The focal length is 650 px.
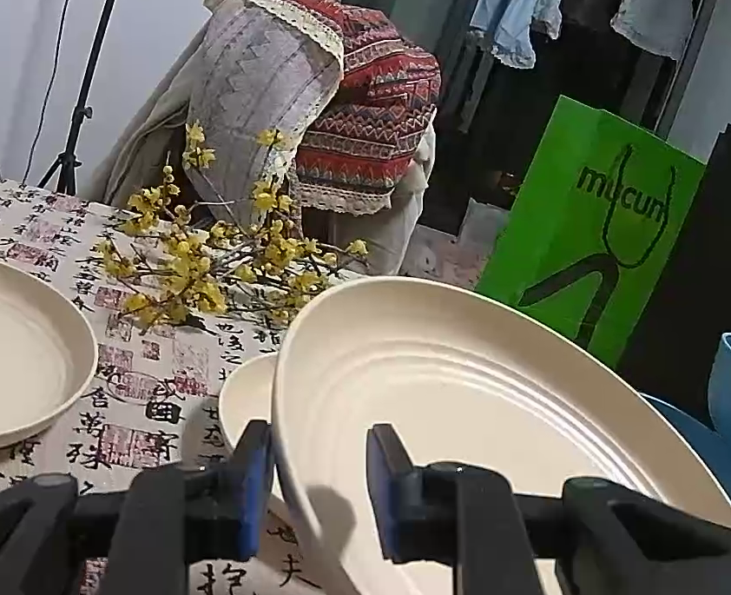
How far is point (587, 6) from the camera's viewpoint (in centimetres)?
280.5

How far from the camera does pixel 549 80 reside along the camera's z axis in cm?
302.0

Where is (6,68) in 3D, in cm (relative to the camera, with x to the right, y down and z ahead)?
(-95.9, -61.4, 147.6)

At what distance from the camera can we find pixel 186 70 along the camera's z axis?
114.0 centimetres

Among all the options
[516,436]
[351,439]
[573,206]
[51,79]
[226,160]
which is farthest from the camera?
[51,79]

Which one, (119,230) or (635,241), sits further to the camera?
(635,241)

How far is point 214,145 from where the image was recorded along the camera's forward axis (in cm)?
103.6

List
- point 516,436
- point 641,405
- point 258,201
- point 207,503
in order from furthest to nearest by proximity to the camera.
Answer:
point 258,201 > point 641,405 > point 516,436 > point 207,503

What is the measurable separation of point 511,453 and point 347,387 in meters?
0.066

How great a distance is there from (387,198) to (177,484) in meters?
1.133

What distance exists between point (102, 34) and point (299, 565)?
63.71 inches

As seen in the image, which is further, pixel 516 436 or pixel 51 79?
pixel 51 79

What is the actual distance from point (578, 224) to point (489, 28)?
2.248 meters

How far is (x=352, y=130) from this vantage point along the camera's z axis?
44.53 inches

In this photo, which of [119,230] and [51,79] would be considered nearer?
[119,230]

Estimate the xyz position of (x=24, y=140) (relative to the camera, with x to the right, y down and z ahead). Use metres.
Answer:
(-0.981, -0.452, 1.656)

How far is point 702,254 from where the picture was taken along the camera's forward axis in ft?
2.229

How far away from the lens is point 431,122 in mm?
1224

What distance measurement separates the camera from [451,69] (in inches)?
84.30

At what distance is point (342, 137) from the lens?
3.706ft

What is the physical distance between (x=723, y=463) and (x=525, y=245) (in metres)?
0.326

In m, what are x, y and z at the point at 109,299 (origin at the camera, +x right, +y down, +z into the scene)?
(-0.196, 0.002, 0.473)

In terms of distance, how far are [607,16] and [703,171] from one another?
2658 mm
